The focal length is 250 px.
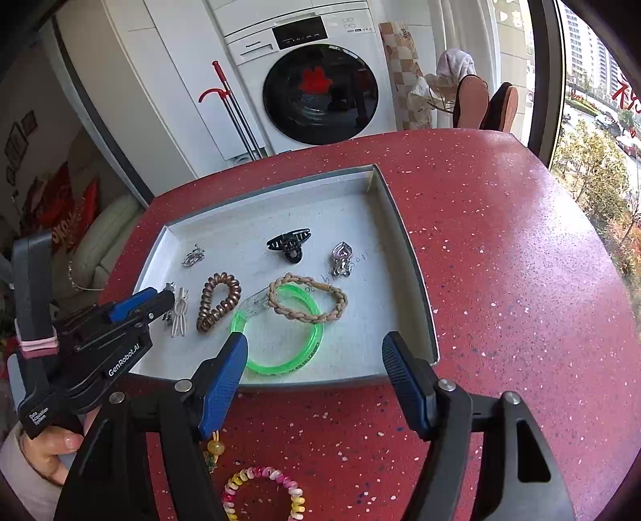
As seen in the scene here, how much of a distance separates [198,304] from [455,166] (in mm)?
354

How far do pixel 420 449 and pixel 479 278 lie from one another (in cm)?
14.2

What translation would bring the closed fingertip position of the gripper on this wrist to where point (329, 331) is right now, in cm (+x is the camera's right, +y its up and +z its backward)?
(1.1, -0.7, -5.4)

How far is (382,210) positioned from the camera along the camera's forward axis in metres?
0.238

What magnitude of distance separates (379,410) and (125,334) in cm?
18.0

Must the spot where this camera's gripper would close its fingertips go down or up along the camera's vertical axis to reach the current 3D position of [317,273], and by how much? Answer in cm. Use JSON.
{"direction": "up", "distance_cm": 3.7}

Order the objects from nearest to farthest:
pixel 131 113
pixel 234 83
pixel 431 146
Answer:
pixel 431 146, pixel 131 113, pixel 234 83

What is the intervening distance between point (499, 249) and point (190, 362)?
0.308 metres

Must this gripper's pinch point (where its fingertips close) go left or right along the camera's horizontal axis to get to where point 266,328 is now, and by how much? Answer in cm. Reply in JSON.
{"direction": "left", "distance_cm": 4.1}

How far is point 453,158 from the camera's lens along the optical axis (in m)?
0.273

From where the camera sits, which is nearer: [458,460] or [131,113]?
[458,460]

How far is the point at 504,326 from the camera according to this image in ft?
0.478

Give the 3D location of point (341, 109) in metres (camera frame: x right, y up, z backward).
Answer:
(0.121, 0.718, -0.903)

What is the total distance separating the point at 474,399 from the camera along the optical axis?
0.222ft

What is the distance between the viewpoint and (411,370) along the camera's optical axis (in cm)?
8.2

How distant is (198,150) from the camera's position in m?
0.901

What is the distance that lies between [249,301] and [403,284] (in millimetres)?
127

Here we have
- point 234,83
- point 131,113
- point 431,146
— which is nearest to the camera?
point 431,146

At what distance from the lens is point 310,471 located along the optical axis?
12.8 cm

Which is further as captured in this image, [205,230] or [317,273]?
[205,230]

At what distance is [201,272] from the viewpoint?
10.33 inches

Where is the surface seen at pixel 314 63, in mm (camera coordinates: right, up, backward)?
(1, 847, -723)

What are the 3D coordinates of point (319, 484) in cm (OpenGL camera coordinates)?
(0.4, -14.2, -12.1)

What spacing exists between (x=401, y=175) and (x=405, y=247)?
14.4cm

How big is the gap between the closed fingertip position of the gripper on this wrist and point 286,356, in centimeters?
6.2

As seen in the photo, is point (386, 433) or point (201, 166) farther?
point (201, 166)

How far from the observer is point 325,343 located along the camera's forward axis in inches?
7.03
